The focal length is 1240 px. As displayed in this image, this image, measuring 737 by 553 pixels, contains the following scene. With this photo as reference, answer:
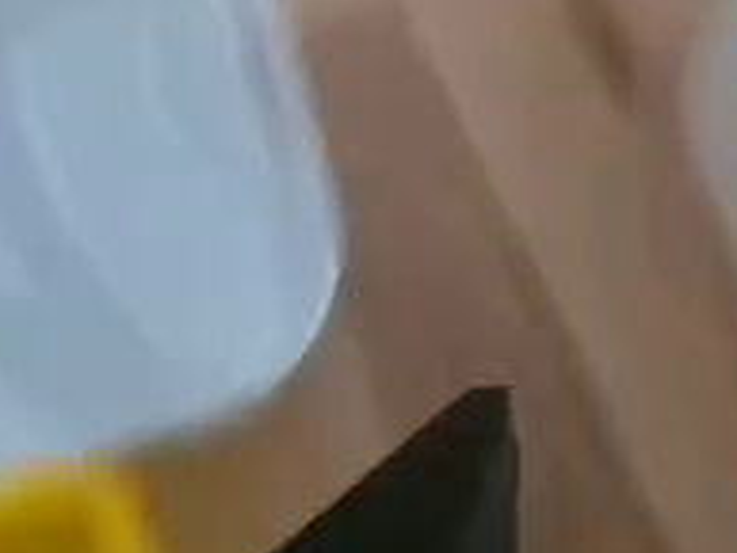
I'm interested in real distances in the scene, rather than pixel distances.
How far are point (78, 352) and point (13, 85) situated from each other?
5.9cm

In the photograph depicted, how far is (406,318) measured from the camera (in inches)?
10.58

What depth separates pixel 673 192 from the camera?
275 mm

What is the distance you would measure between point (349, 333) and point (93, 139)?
6.9cm

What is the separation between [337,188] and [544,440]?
0.071 meters

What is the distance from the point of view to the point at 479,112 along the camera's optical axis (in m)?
0.278

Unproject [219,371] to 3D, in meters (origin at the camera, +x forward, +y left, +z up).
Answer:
(0.266, 0.030, -0.020)

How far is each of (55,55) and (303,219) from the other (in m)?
0.064

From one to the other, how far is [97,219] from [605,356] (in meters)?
0.112

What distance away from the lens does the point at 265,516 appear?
260 mm

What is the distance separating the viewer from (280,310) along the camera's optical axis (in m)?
0.268

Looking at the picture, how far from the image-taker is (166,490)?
0.261m

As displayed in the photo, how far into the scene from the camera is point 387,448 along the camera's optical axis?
26.3 cm

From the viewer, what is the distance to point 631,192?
275mm

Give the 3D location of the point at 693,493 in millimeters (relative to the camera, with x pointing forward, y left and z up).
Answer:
(263, -71, -47)

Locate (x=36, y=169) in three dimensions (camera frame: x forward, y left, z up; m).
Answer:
(0.273, 0.068, 0.023)

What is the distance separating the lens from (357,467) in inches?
10.33
